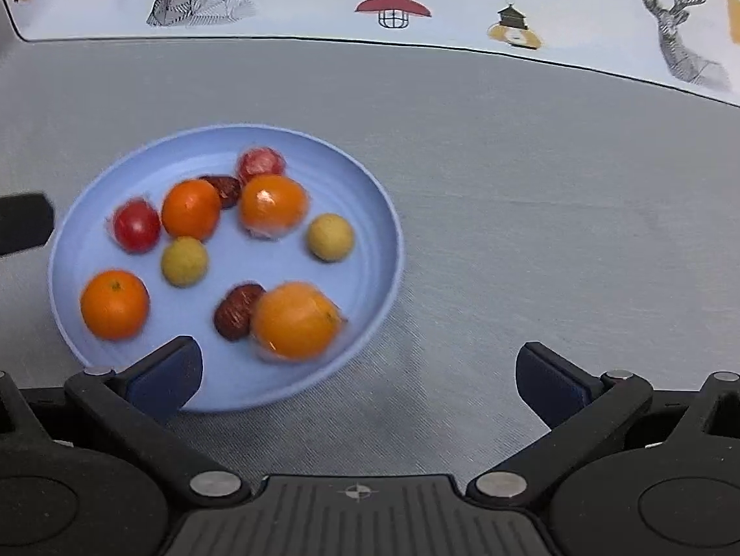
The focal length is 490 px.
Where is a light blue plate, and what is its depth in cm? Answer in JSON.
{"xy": [390, 243], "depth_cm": 26.7}
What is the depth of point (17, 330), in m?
0.224
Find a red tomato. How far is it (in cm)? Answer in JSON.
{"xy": [137, 225], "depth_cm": 25.6}
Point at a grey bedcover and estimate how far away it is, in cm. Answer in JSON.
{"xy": [591, 197], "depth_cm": 33.1}
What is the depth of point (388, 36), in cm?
46.5
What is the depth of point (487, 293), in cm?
27.0
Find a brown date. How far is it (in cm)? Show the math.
Position in the image: (235, 311)
Endpoints: (225, 339), (246, 283)
Apparent size = sqrt((246 - 225)^2 + (339 - 283)^2) = 60 px
Actual size: about 3.0 cm
Distance = focal length * actual size / apparent size = 490 * 3.0 / 60 = 24.5 cm
